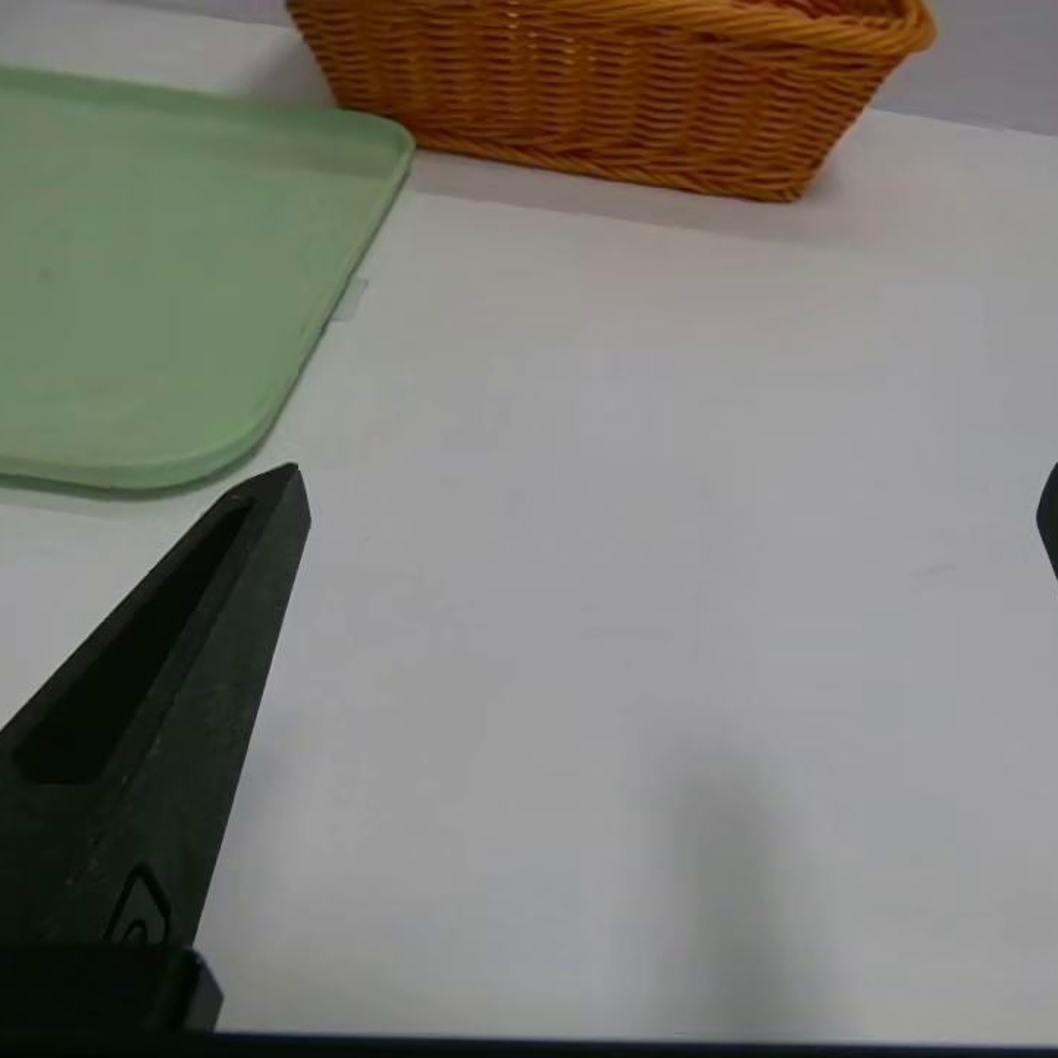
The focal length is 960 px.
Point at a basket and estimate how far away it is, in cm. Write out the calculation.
Position in the image: (675, 93)
Endpoints: (337, 100), (869, 100)
Size in pixels = 869 - 337 = 532 px
Physical size ~ 24.0 cm
Distance from the camera = focal length * physical size / size in pixels = 960 * 24.0 / 532 = 43.3 cm
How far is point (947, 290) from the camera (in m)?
0.41
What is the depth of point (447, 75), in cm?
41.9
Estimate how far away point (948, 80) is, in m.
0.56
